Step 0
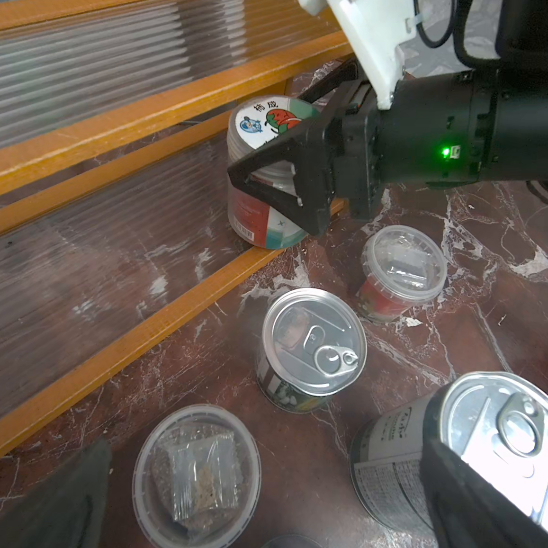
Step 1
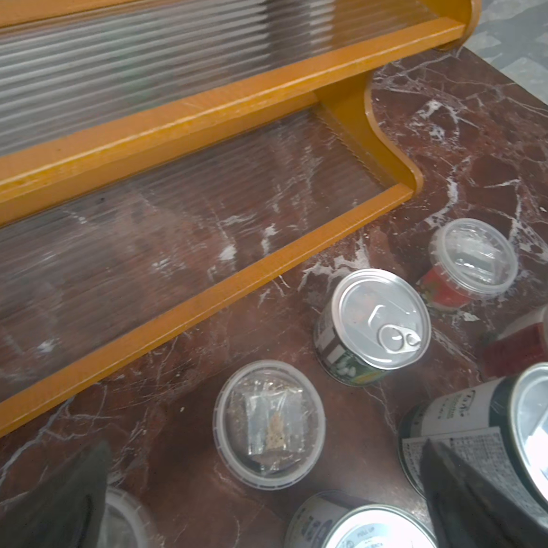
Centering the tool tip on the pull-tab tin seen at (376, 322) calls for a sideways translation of 3.4 in right.
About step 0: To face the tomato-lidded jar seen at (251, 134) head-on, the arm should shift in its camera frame up.
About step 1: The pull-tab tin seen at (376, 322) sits 9.5 in from the camera.
